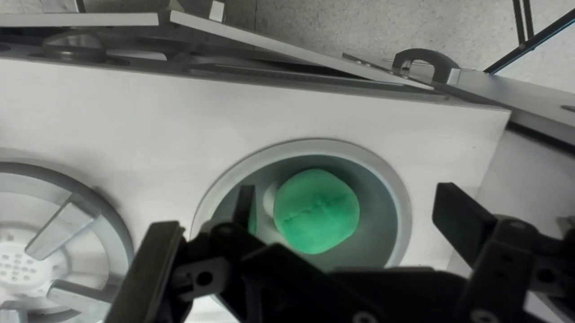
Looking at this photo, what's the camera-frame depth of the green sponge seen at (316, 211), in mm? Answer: 209 millimeters
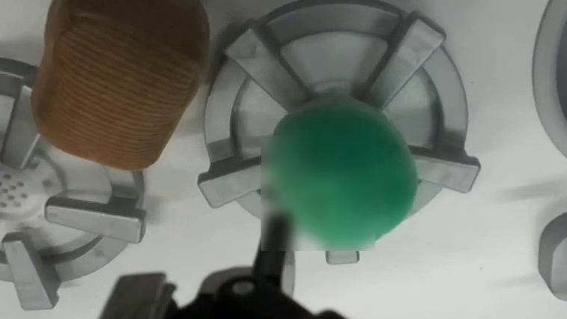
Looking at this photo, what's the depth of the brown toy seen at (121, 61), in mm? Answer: 202 millimeters
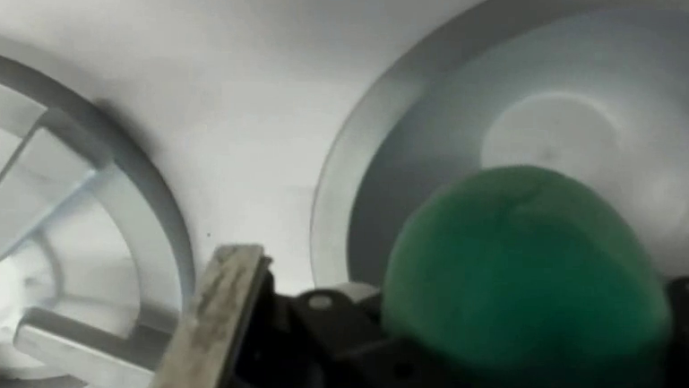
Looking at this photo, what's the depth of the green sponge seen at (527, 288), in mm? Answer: 101 millimeters
